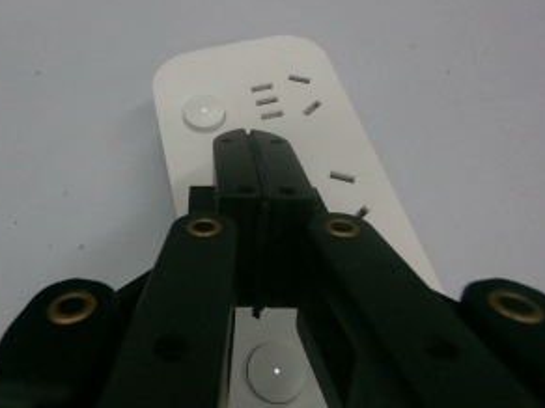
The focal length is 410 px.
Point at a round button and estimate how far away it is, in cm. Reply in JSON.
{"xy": [275, 367], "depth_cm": 10.1}
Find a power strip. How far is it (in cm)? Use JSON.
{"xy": [260, 84], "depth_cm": 14.6}
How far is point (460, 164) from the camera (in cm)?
16.5
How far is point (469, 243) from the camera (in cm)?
14.9
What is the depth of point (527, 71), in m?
0.187
